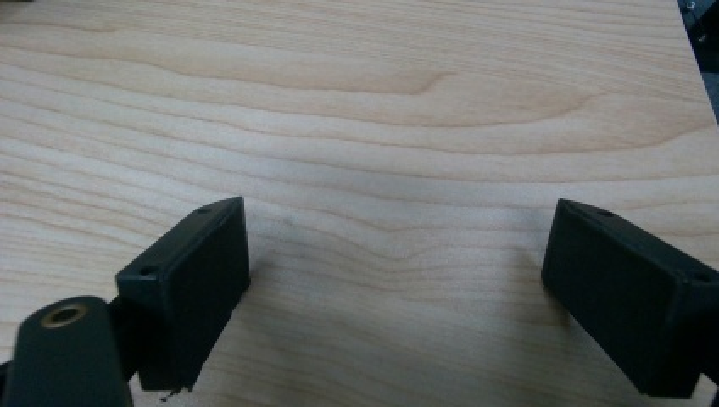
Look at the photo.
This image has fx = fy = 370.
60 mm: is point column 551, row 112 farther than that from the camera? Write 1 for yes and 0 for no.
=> 1
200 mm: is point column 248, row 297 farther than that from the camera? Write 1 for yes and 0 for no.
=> 0
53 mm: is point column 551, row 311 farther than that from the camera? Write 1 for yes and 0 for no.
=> 1
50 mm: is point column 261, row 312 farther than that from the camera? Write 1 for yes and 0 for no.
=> 1
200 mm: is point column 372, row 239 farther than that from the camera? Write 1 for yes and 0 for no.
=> 0
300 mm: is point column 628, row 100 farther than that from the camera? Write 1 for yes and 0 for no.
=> 0
